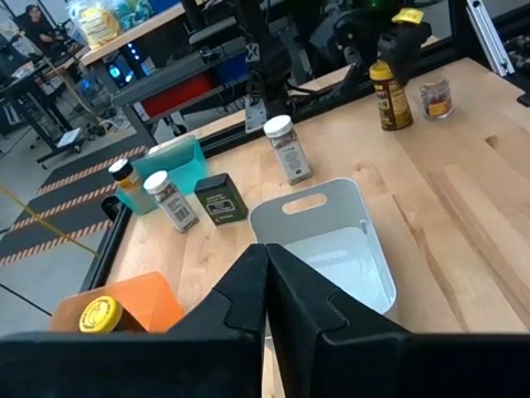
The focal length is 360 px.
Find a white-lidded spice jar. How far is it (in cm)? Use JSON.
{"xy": [279, 132], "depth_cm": 54.4}
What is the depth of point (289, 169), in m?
0.586
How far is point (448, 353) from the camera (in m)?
0.034
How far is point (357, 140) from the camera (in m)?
0.615
